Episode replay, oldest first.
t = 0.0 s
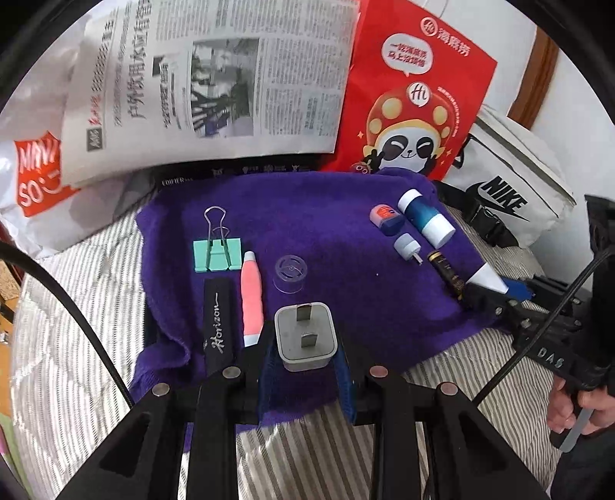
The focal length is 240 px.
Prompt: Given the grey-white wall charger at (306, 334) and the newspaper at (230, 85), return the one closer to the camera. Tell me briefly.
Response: The grey-white wall charger, by the look of it.

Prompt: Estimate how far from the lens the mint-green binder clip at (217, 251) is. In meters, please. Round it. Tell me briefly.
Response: 0.19 meters, roughly.

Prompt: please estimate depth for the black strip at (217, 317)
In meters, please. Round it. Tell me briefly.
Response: Around 0.16 meters.

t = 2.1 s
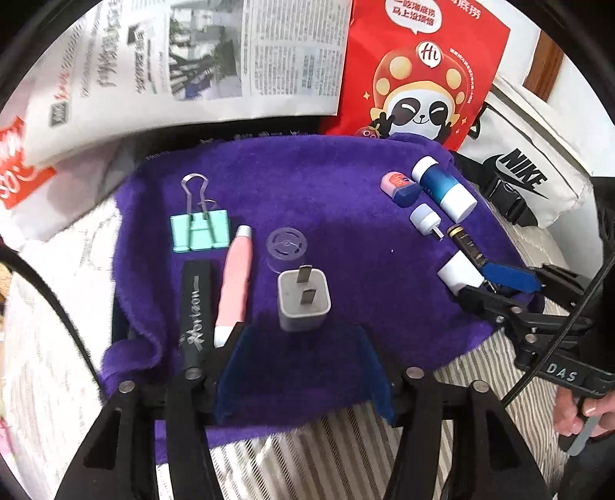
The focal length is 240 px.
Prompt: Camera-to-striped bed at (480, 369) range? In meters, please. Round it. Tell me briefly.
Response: 0.14 meters.

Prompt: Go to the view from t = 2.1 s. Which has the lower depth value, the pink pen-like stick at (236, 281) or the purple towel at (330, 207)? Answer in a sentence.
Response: I'd say the pink pen-like stick.

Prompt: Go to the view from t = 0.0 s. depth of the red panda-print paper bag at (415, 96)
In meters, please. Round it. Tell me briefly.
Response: Somewhere near 0.21 meters.

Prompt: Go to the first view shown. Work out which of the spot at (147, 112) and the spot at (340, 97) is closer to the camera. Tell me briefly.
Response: Looks like the spot at (147, 112).

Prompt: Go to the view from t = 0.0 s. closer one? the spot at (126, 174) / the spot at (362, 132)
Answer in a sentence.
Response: The spot at (126, 174) is nearer the lens.

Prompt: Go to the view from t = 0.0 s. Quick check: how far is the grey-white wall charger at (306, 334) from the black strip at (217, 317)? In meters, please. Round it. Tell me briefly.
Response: Roughly 0.09 meters.

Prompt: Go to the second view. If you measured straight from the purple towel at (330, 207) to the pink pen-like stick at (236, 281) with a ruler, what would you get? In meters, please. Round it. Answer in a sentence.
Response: They're about 0.10 meters apart.

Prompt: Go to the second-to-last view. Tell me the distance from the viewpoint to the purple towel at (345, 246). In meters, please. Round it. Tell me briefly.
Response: 0.23 meters, roughly.

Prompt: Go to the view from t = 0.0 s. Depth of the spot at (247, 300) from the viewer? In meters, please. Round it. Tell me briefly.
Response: Maybe 0.17 meters.

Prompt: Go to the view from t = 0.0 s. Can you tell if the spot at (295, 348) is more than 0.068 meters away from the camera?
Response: Yes.

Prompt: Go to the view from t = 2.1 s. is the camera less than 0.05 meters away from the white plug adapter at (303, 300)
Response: No.

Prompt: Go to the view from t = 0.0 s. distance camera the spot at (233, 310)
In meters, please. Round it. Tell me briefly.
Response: 0.17 meters from the camera.

